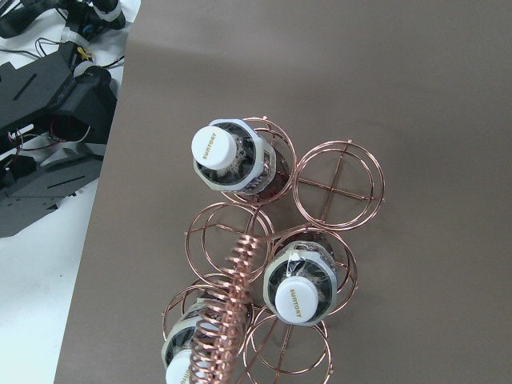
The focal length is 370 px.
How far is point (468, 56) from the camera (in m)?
0.455
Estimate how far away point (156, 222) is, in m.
0.509
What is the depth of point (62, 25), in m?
0.641
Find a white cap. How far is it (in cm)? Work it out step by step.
Location: (214, 146)
Edges: (193, 137), (235, 159)
Span in pixels = √((235 - 193)² + (159 - 137)²) = 47 px
Physical span ≈ 3.8 cm
Distance = focal length · physical span / span in pixels = 370 · 3.8 / 47 = 29.9 cm
